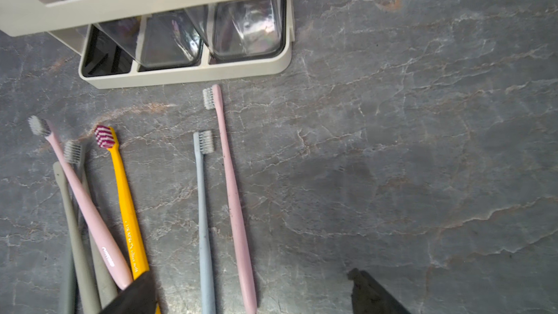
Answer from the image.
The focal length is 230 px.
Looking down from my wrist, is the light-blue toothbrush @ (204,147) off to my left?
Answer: yes
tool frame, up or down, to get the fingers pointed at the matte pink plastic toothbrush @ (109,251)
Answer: Down.
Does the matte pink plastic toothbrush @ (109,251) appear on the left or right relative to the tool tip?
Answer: left
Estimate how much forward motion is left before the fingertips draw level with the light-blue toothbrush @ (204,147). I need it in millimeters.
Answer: Approx. 125 millimeters.
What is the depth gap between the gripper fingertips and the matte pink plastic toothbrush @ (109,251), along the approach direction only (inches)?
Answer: Approx. 3.2 inches.
